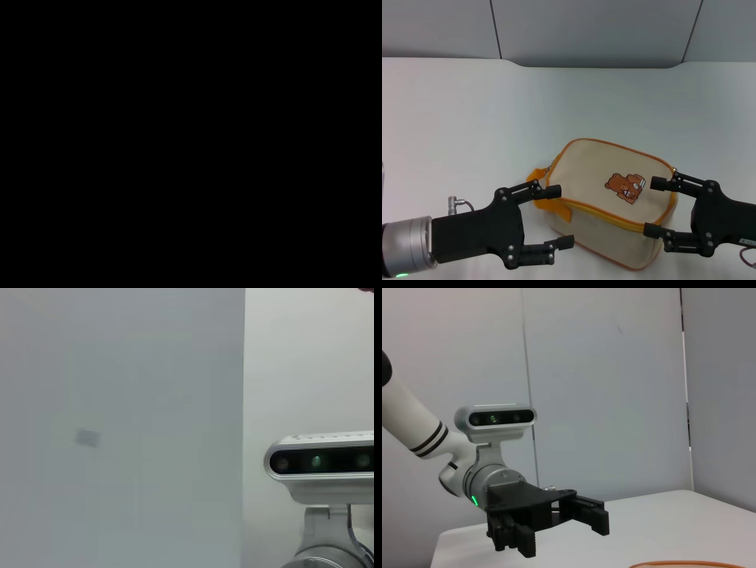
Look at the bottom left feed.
The spot at pixel 223,329 sits 866 mm from the camera.
The camera's distance to the spot at pixel 150,469 comes out to 872 mm.
The camera's distance to the spot at pixel 157,454 comes out to 871 mm.
The vector from the spot at pixel 155,386 to the spot at pixel 288,313 has a length of 942 mm.
The spot at pixel 138,449 and the spot at pixel 157,454 sit about 27 mm from each other.
